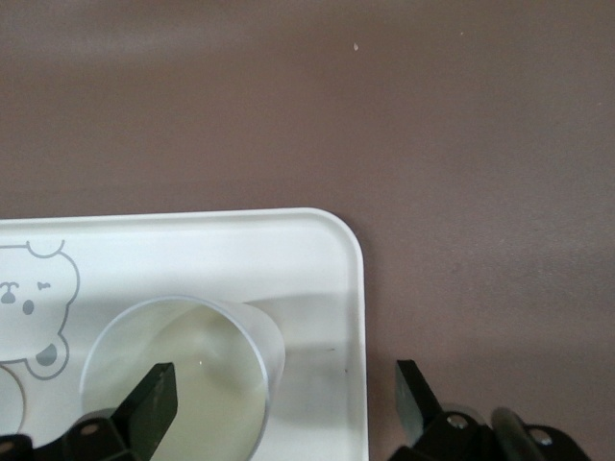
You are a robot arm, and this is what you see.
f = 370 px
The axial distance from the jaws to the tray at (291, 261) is 6.0 cm.
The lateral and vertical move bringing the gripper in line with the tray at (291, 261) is 0.1 cm to the right and 3.6 cm up.
